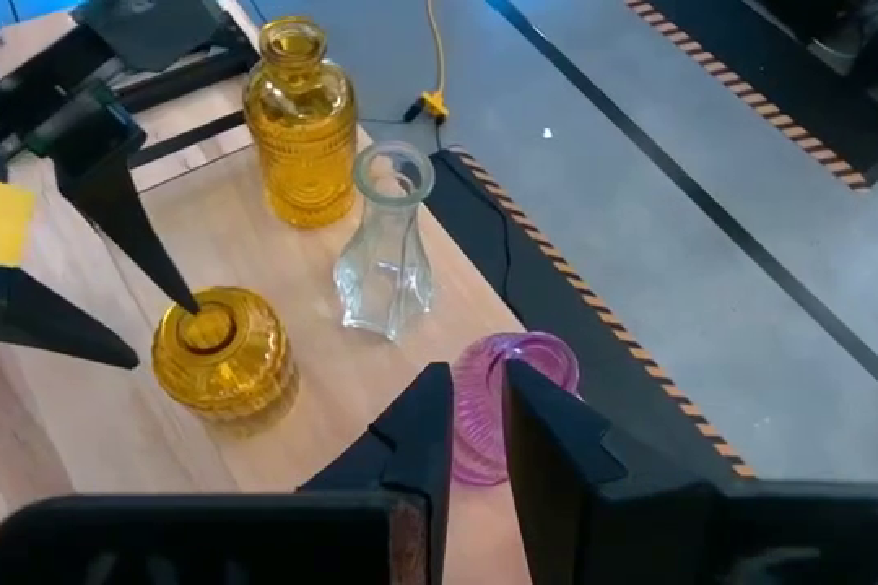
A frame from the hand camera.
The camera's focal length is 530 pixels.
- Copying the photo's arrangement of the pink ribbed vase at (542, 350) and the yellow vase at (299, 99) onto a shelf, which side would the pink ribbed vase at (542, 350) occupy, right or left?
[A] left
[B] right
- [B]
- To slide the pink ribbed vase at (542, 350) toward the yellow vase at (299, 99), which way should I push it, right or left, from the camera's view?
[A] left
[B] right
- [A]
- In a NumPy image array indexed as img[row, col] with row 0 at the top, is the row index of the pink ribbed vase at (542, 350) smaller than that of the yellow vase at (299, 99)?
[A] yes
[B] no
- [B]
